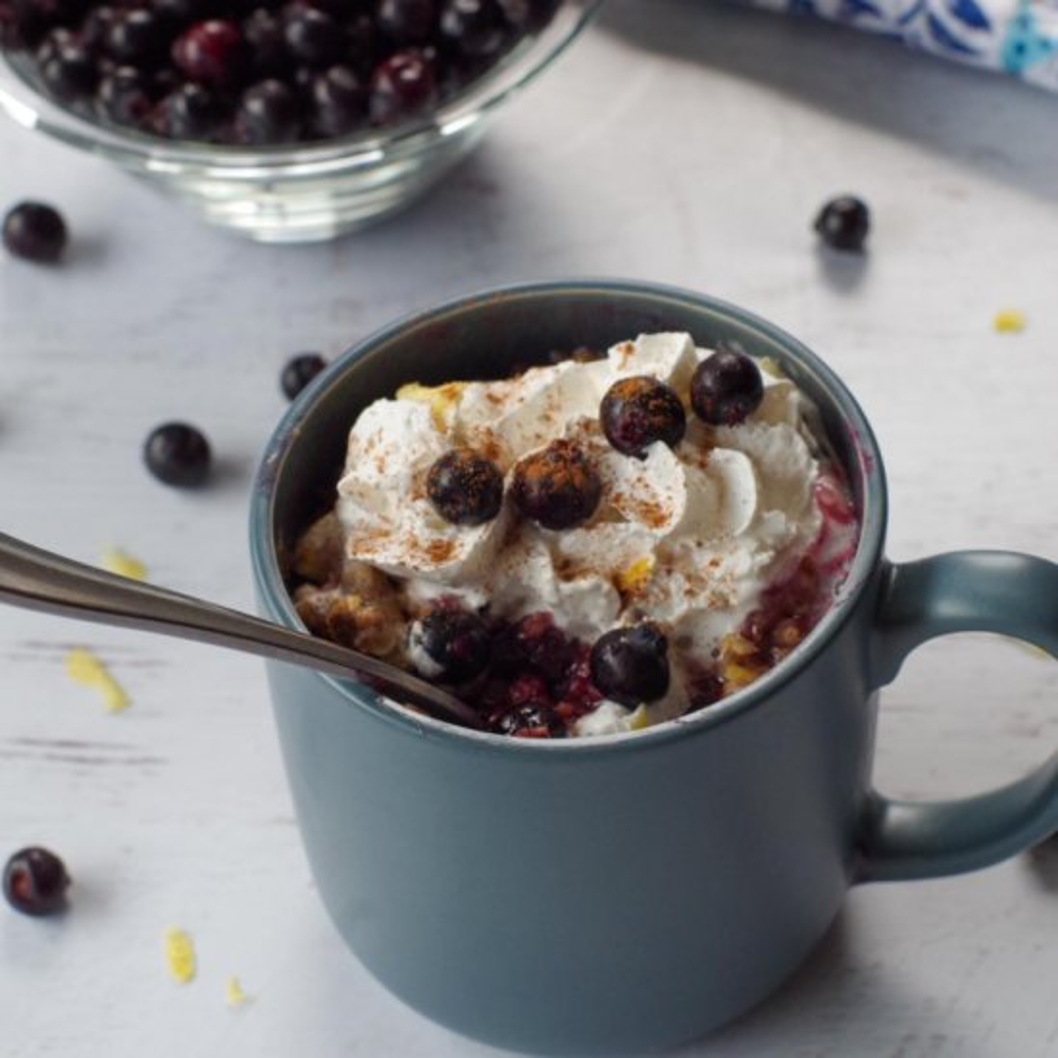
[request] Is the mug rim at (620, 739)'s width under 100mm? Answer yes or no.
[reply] yes
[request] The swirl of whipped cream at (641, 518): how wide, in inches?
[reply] For the swirl of whipped cream at (641, 518), the width is 2.5in.
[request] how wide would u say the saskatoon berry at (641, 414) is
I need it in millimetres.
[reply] The saskatoon berry at (641, 414) is roughly 11mm across.
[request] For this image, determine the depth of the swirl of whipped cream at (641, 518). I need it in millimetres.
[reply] From the viewpoint of this photo, the swirl of whipped cream at (641, 518) is 383mm away.
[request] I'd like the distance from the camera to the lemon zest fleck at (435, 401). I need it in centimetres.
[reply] Measured from the camera, the lemon zest fleck at (435, 401) is 39.4cm away.
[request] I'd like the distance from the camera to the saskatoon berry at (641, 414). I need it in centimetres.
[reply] Along the camera's viewing axis, the saskatoon berry at (641, 414) is 38.1cm out.
